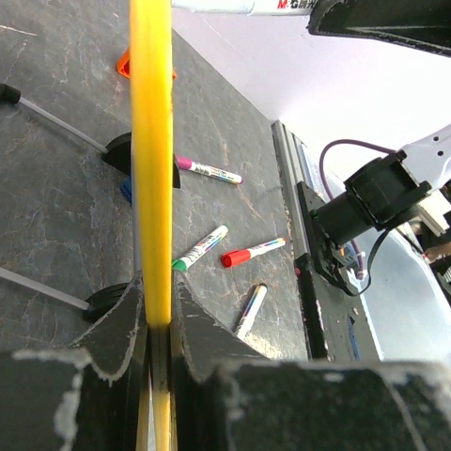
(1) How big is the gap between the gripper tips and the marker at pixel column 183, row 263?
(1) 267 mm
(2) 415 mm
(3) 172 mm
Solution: (3)
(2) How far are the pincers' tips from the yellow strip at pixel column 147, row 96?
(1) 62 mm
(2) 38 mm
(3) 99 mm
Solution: (3)
